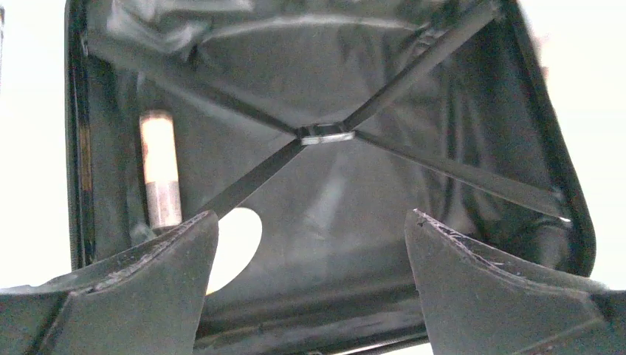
Compute the offset of the buckle from the fingertips (where they meet when closed) in the camera frame, x right, y down, z forward, in cm. (1.0, -5.4, 11.8)
The cream-and-silver tube's position minus the fingertip position, in camera axes x right, y down, z forward, units of cm: what is it? (-15.2, -1.5, 16.6)
